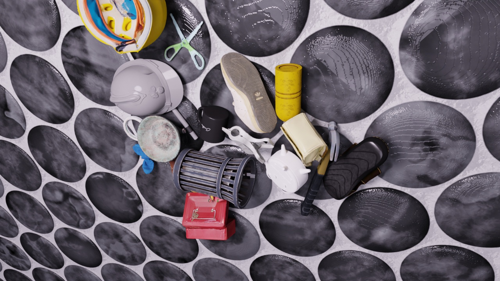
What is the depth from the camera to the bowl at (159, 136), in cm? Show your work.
Edge pixels: (158, 115), (159, 162)
Actual size parallel to the image plane: about 15.0 cm
Size in the image = sqrt((159 - 158)^2 + (162 - 115)^2) = 47 px
Focal length: about 360 px
Distance from the camera = focal length * actual size / size in the image = 360 * 15.0 / 47 = 114.9 cm
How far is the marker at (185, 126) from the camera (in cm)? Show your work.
Edge pixels: (173, 109), (196, 139)
Actual size parallel to the image plane: about 12.3 cm
Size in the image = sqrt((196 - 173)^2 + (139 - 109)^2) = 38 px
Distance from the camera = focal length * actual size / size in the image = 360 * 12.3 / 38 = 116.5 cm
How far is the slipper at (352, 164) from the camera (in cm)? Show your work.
Edge pixels: (325, 188), (386, 144)
Actual size parallel to the image plane: about 21.5 cm
Size in the image = sqrt((386 - 325)^2 + (188 - 144)^2) = 75 px
Distance from the camera = focal length * actual size / size in the image = 360 * 21.5 / 75 = 103.2 cm
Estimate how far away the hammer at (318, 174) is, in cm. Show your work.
Edge pixels: (336, 123), (306, 215)
Actual size parallel to the image plane: about 28.6 cm
Size in the image = sqrt((336 - 306)^2 + (215 - 123)^2) = 97 px
Distance from the camera = focal length * actual size / size in the image = 360 * 28.6 / 97 = 106.1 cm
